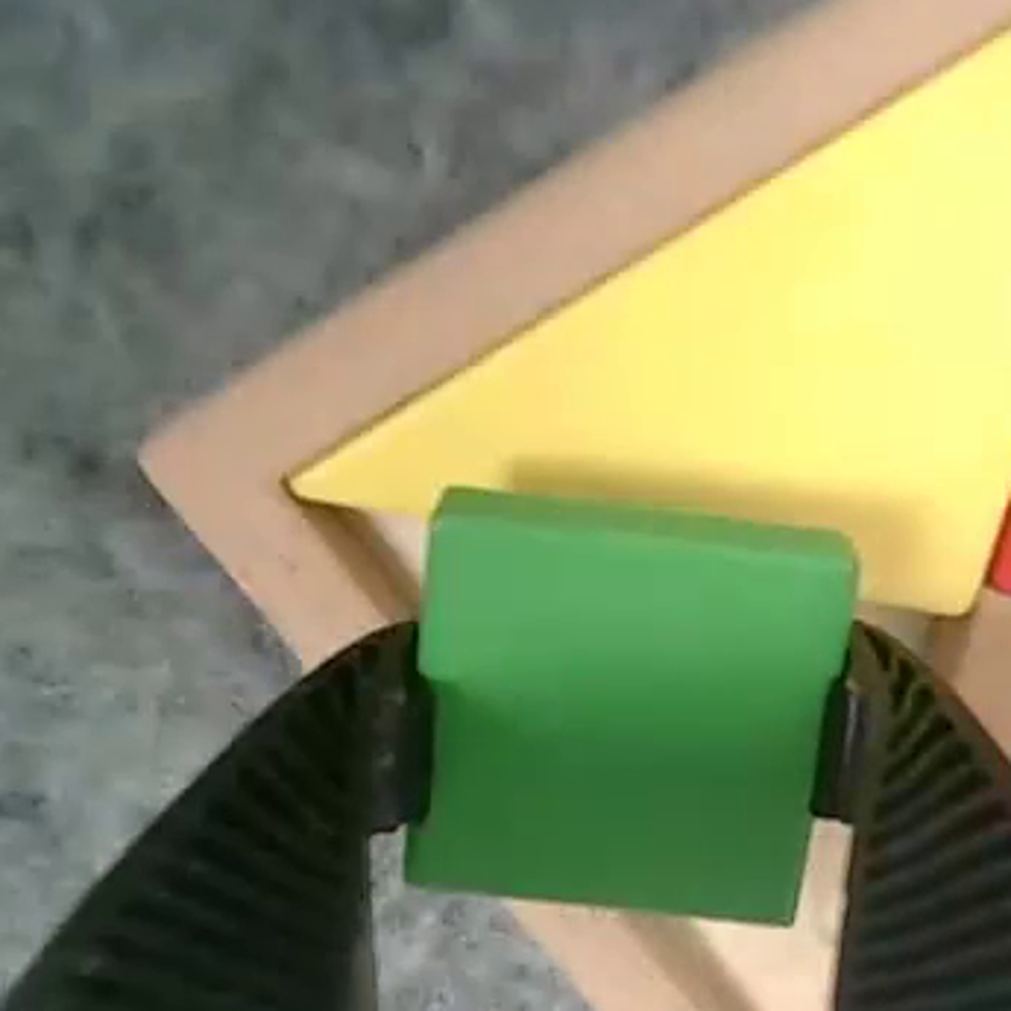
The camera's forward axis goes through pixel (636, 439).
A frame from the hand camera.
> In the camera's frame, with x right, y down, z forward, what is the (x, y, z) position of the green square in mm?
[-1, 19, 115]
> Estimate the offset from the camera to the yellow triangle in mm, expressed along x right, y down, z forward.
[19, -9, 131]
